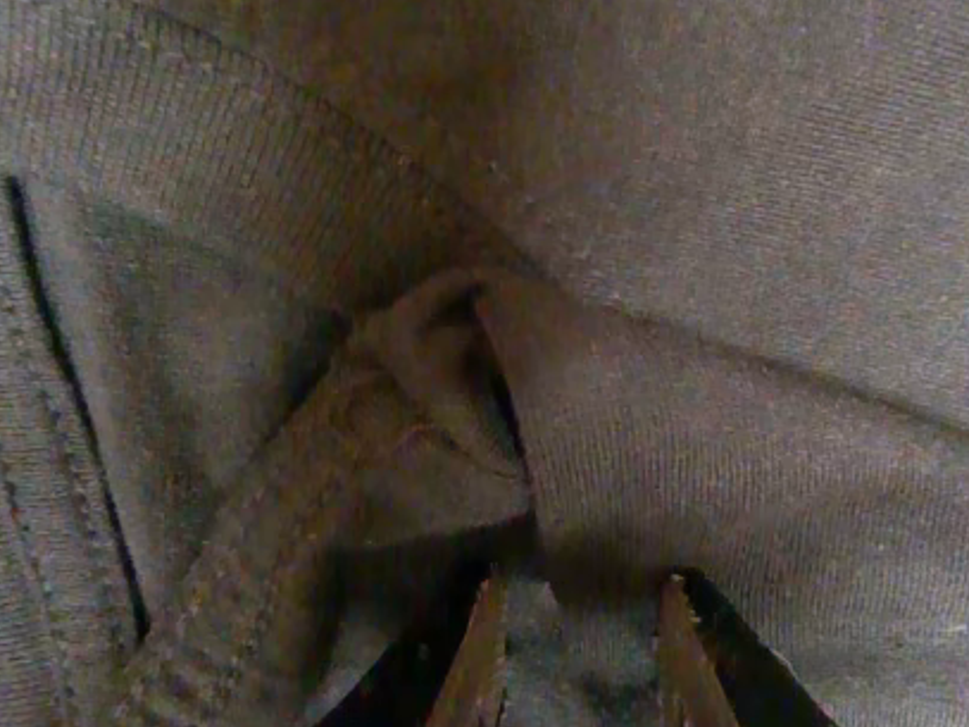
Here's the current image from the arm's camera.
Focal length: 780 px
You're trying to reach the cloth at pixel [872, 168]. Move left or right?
right
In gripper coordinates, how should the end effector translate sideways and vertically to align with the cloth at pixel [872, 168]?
right: 3.2 cm, up: 5.1 cm
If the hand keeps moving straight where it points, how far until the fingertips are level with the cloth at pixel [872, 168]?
1.2 cm
